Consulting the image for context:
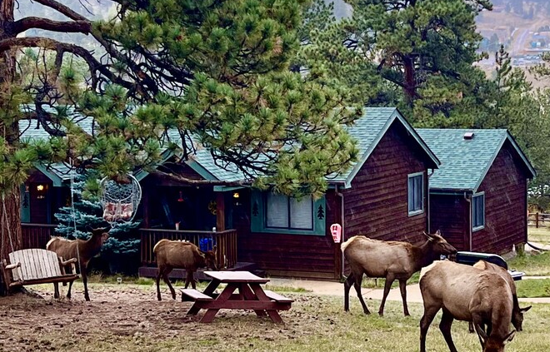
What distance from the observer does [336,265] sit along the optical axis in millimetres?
28480

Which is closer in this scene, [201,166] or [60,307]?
[60,307]

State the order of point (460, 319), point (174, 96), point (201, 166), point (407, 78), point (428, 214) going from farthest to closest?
point (407, 78) → point (428, 214) → point (201, 166) → point (174, 96) → point (460, 319)

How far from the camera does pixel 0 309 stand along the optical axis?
713 inches

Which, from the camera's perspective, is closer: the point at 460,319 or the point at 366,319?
the point at 460,319

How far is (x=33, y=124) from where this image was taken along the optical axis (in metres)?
33.4

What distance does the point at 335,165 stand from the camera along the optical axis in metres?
17.8

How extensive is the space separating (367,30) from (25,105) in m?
36.5

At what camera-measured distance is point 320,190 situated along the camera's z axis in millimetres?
18007

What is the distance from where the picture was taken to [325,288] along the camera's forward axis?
26486mm

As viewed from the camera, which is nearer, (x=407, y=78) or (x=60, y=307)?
(x=60, y=307)

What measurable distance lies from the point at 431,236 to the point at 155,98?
5.63 metres

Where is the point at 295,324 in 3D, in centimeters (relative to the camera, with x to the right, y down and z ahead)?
(37, 262, 1784)

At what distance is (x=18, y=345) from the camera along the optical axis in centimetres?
1532

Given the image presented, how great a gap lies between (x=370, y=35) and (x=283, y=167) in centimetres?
3539

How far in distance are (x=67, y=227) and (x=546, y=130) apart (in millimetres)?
31537

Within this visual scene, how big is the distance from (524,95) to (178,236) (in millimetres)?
37721

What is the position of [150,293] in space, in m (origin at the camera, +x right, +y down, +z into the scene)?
(-2.70, 2.56, 22.29)

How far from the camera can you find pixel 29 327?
54.8ft

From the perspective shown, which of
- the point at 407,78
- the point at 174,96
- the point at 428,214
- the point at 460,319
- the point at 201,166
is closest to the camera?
the point at 460,319

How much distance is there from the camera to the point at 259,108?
1623 centimetres

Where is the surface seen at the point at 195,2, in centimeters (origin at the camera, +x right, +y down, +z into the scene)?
(-130, -286, 1657)

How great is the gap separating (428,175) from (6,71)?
19.6 m
